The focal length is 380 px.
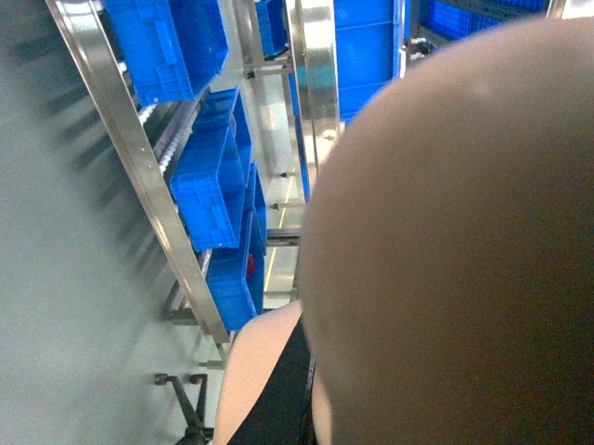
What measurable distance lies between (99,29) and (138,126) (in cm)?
23.4

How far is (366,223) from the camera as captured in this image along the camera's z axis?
0.05 m

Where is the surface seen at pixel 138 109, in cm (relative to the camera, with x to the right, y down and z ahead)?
(-48.3, -35.6, 108.2)

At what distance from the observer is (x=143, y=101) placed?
1.03m

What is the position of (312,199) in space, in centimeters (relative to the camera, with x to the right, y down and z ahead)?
(0.1, -0.5, 6.1)

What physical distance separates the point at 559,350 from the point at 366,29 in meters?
0.92

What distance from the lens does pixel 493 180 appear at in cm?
4.6

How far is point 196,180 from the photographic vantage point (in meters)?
1.17

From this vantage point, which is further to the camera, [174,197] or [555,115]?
[174,197]

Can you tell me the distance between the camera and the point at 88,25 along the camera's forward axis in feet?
2.78

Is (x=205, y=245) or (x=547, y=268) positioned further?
(x=205, y=245)

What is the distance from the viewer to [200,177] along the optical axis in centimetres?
117.7

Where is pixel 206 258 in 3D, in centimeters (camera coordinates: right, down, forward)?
(-39.0, 10.6, 148.1)

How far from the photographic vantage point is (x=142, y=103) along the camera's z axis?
1.04 meters

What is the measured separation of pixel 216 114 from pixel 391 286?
164.6 centimetres

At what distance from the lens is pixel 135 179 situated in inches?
42.95

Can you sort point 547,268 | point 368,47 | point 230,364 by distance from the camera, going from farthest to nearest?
point 368,47, point 230,364, point 547,268

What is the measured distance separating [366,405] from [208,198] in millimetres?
1207

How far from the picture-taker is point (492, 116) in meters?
0.05

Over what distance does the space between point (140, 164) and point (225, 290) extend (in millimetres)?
599

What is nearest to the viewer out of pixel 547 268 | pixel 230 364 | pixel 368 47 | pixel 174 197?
pixel 547 268

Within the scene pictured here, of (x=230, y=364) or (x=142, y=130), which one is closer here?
(x=230, y=364)

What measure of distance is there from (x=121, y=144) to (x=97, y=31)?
28.1cm
